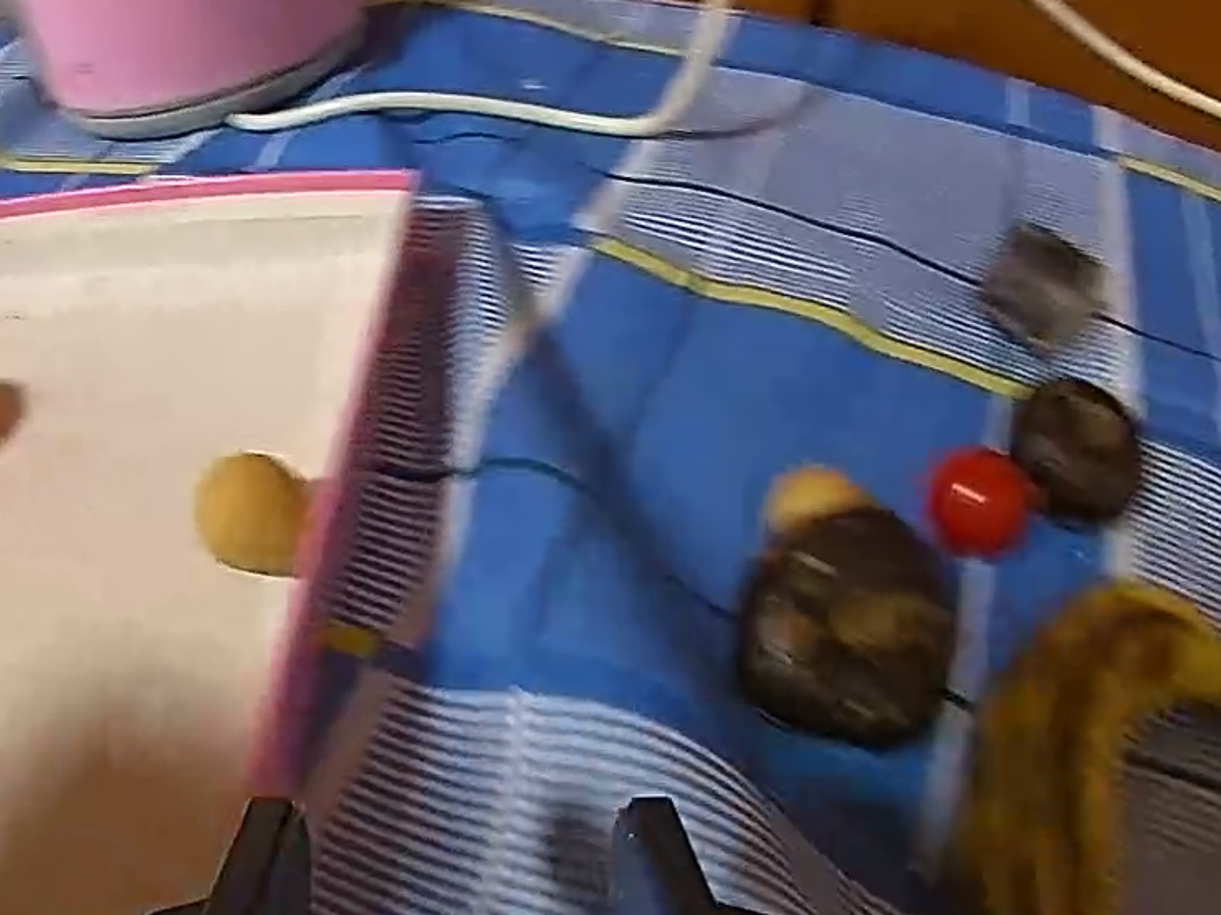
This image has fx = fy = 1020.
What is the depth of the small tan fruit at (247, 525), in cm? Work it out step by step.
True size ≈ 2.7 cm
Edge pixels: (237, 569), (264, 453)
Apparent size = √((264 − 237)² + (569 − 453)²) = 119 px
Depth = focal length × true size ÷ apparent size = 1020 × 2.7 ÷ 119 = 23.1 cm
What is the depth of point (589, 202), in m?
0.31
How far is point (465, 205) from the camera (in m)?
0.30
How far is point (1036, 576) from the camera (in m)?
0.22
